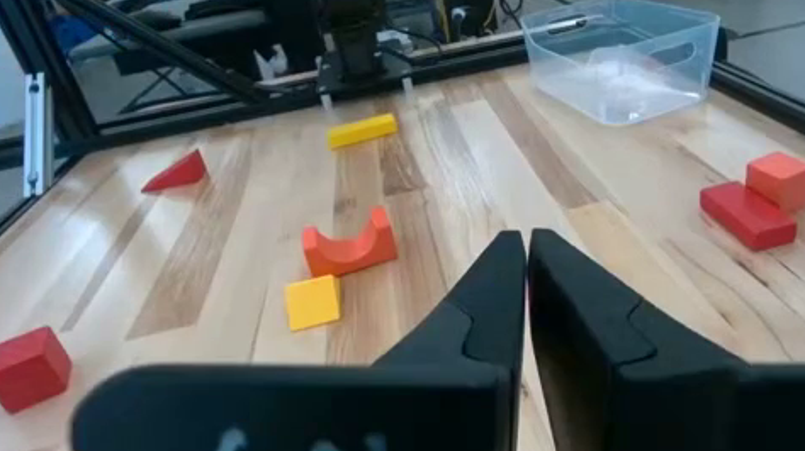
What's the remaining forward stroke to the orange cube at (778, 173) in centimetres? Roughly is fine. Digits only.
25

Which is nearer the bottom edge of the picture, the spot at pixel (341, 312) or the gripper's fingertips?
the spot at pixel (341, 312)

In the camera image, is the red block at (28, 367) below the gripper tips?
yes

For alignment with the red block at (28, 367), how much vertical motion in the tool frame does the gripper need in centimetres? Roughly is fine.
down 16

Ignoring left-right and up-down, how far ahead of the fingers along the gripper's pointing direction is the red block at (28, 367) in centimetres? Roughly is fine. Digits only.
15

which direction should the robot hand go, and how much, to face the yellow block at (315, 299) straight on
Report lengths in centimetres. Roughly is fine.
left 11, then down 15

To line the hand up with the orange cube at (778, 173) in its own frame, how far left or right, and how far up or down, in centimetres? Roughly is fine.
right 19, then down 8

